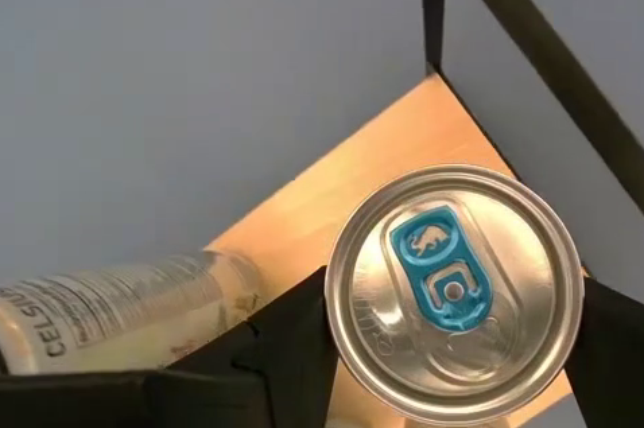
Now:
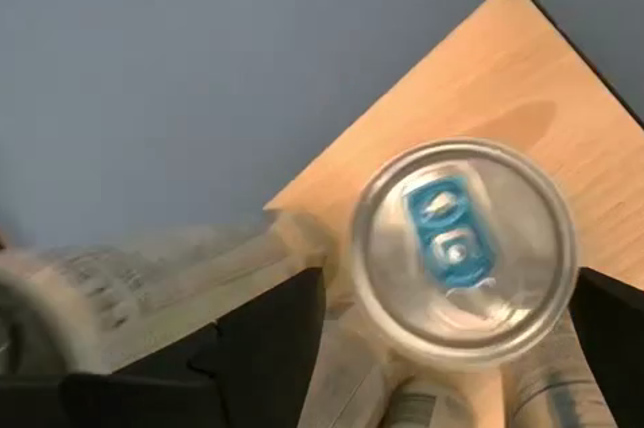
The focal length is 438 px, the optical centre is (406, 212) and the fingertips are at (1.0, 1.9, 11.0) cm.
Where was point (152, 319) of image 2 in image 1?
[87, 352]
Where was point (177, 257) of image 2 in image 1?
[118, 295]
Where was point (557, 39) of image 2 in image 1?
[470, 125]
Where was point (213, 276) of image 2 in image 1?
[149, 314]
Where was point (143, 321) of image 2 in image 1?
[79, 353]
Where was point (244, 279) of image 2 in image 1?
[178, 318]
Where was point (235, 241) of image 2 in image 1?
[173, 281]
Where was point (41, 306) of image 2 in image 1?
out of view
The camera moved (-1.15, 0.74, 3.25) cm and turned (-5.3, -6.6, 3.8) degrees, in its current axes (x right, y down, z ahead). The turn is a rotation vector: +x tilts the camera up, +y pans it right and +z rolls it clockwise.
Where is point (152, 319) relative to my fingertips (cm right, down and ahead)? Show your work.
In image 1: (87, 352)
Lens distortion: small
With the camera's turn undone = (87, 352) rotated by (5.3, 6.6, -3.8) degrees = (173, 318)
Disparity in x = 173 - 152 = 21 px
Pixels from centre = 173 - 406 = -233 px
Depth = (focal length × move right - pixels from centre × move ahead) / disparity = (438 × (-1.15) - (-233) × 3.25) / 21 = (-503.7 - (-757.25)) / 21 = 253.55 / 21 = 12.1 cm
Right of the camera = (x - centre x) × depth / focal length = (152 - 406) × 12.1 / 438 = -7.0 cm
Down from the camera = (y - centre y) × depth / focal length = (319 - 212) × 12.1 / 438 = 3.0 cm
Offset = (right, down, depth) - fingertips = (-7.0, 3.0, 12.1) - (1.0, 1.9, 11.0) = (-8.0, 1.1, 1.1) cm
Would the fingertips close on that exact spot? no
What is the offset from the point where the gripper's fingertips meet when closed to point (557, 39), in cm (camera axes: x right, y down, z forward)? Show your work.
In image 1: (470, 125)
Lens distortion: small
With the camera's turn undone = (470, 125) rotated by (5.3, 6.6, -3.8) degrees = (517, 73)
Disparity in x = 517 - 557 = -40 px
Pixels from centre = 517 - 406 = 111 px
Depth = (focal length × move right - pixels from centre × move ahead) / disparity = (438 × (-1.15) - 111 × 3.25) / (-40) = (-503.7 - 360.75) / (-40) = -864.45 / (-40) = 21.6 cm
Right of the camera = (x - centre x) × depth / focal length = (557 - 406) × 21.6 / 438 = 7.4 cm
Down from the camera = (y - centre y) × depth / focal length = (39 - 212) × 21.6 / 438 = -8.5 cm
Offset = (right, down, depth) - fingertips = (7.4, -8.5, 21.6) - (1.0, 1.9, 11.0) = (6.4, -10.4, 10.6) cm
Would the fingertips close on that exact spot? no
